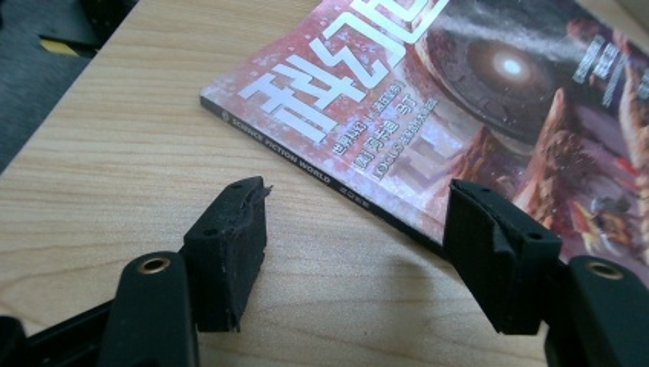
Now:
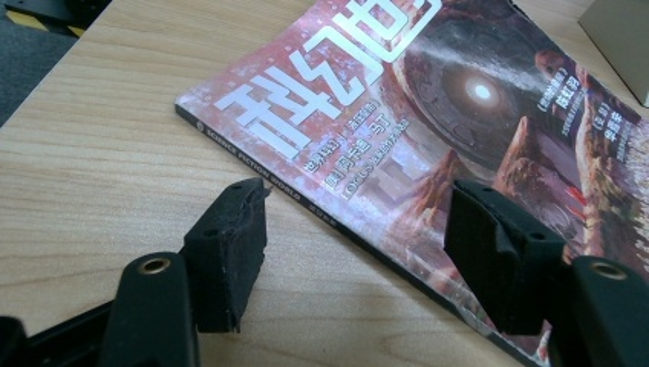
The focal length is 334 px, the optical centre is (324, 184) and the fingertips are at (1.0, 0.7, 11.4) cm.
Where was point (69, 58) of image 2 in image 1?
[98, 61]
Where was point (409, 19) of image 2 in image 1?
out of view
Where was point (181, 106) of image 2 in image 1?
[206, 97]
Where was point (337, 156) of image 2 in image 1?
[365, 138]
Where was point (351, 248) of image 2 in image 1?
[386, 229]
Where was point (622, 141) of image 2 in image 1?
out of view
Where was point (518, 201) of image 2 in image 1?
[560, 175]
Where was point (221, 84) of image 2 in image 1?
[243, 75]
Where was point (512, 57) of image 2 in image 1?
[541, 29]
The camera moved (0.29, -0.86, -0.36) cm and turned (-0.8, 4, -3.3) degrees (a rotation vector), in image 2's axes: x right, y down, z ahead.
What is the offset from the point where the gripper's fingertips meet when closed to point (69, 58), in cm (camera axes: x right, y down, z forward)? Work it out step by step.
Match in image 1: (98, 61)
Lens distortion: small
Without the rotation = (98, 61) rotated by (0.8, -4, 3.3) degrees = (69, 35)
Disparity in y = 35 - 58 = -23 px
Pixels from centre = 35 - 184 = -149 px
Depth = (focal length * move down - pixels from centre * move ahead) / disparity = (334 * (-0.86) - (-149) * (-0.36)) / (-23) = (-287.24 - 53.64) / (-23) = -340.88 / (-23) = 14.8 cm
Right of the camera: about -11.5 cm
Down from the camera: about -5.6 cm
Offset = (right, down, depth) - fingertips = (-11.5, -5.6, 14.8) - (1.0, 0.7, 11.4) = (-12.5, -6.3, 3.4) cm
Between the fingers? no
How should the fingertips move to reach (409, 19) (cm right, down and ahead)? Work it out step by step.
Match in image 1: out of view, so can't triangulate
Estimated depth: about 20.1 cm
Right of the camera = (x - centre x) * depth / focal length = (409 - 324) * 20.1 / 334 = 5.1 cm
Down from the camera = (y - centre y) * depth / focal length = (19 - 184) * 20.1 / 334 = -9.9 cm
Offset = (right, down, depth) - fingertips = (5.1, -9.9, 20.1) - (1.0, 0.7, 11.4) = (4.1, -10.6, 8.7) cm
Between the fingers? no
